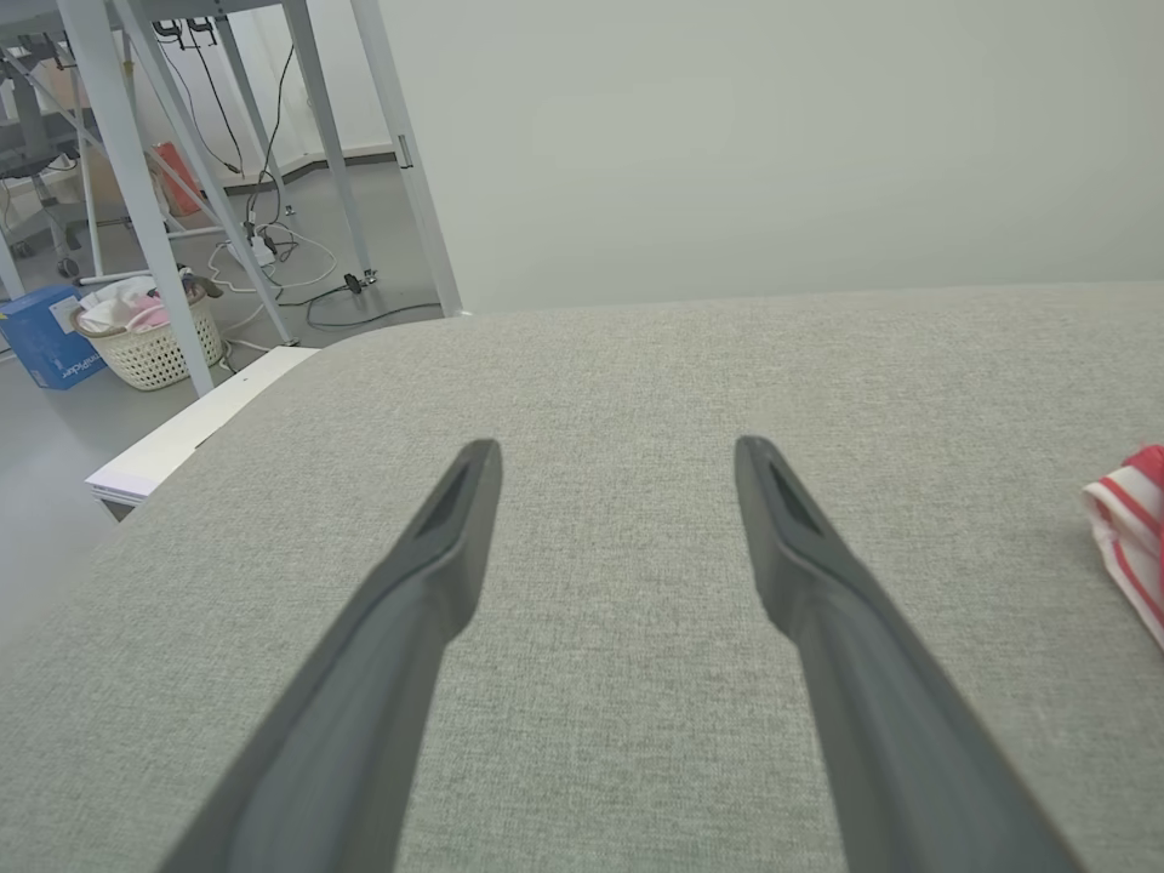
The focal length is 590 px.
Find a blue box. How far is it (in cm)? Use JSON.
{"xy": [57, 355], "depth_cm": 135.1}
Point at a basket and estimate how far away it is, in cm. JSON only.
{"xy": [143, 355], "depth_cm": 123.7}
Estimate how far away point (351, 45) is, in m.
2.466
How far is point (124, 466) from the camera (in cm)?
73.2
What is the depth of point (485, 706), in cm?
20.3
